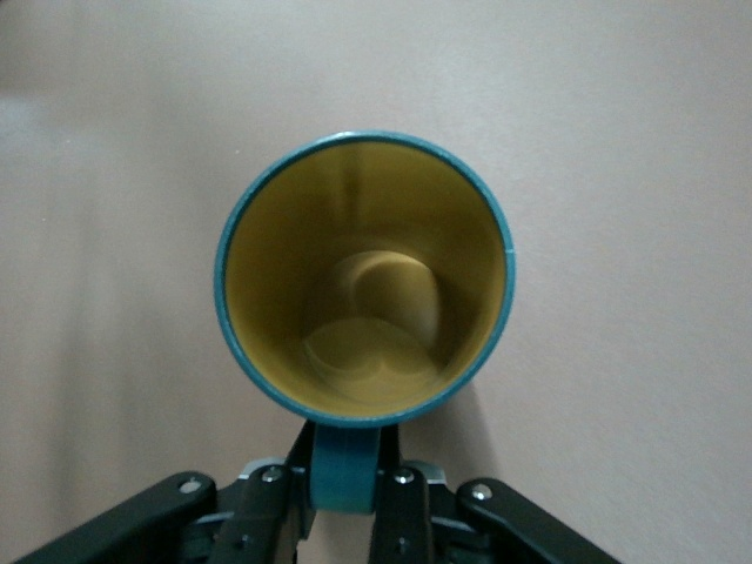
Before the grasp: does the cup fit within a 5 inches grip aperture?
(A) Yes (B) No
A
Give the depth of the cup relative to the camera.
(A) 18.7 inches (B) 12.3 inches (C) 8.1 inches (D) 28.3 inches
C
